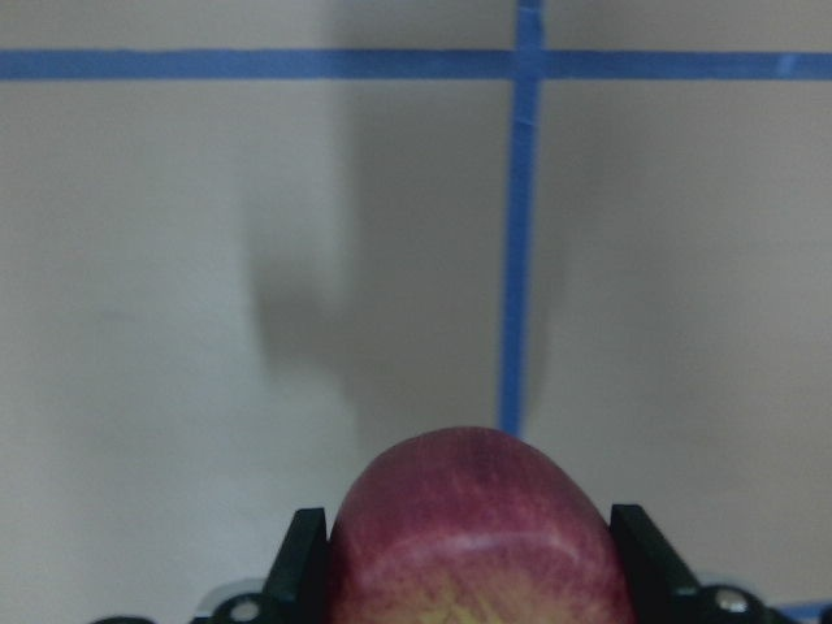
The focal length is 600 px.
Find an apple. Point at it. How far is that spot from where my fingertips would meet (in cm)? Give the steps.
Where the fingertips would meet: pixel (466, 530), depth ≈ 16.0 cm
Apple: pixel (463, 527), depth ≈ 13.2 cm
Ahead = object depth - fingertip depth = 13.2 - 16.0 = -2.8 cm
Right of the fingertips ≈ -0.3 cm
Down from the fingertips ≈ -1.1 cm
Total distance = √(ahead² + right² + down²) = √((-2.8)² + (-0.3)² + (-1.1)²) = 3.0 cm
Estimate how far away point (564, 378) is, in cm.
29.1
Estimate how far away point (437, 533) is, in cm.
13.2
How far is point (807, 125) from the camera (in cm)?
27.1
